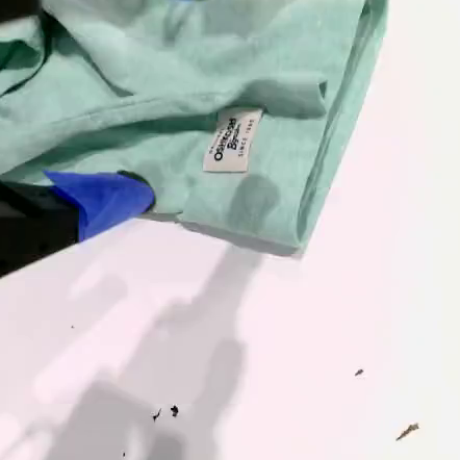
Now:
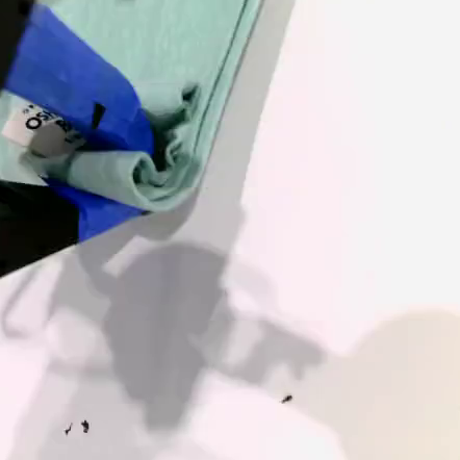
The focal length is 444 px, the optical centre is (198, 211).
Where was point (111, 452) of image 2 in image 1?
[191, 450]
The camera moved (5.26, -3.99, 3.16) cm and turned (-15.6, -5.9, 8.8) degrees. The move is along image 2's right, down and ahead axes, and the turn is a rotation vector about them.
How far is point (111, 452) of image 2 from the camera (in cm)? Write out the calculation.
Same point in image 1: (191, 450)
Lens distortion: too large to triangulate
Depth by eye ≈ 14.4 cm
